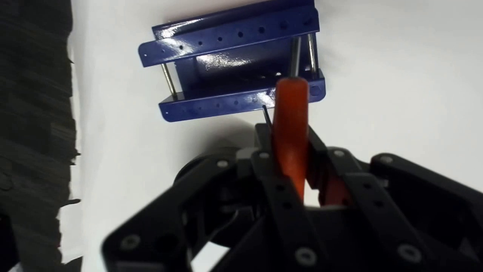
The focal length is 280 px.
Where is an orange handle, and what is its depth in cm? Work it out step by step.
Pixel: (291, 115)
Opposite edges: (272, 138), (307, 139)
Apparent size = √((307 − 272)² + (139 − 138)²) = 35 px
True size ≈ 1.8 cm
Distance from the camera = focal length × true size ÷ apparent size = 280 × 1.8 ÷ 35 = 14.4 cm
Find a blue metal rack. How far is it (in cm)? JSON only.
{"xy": [227, 45], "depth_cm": 26.8}
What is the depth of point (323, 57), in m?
0.313
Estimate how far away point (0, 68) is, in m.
1.324
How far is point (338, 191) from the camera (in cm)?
10.7
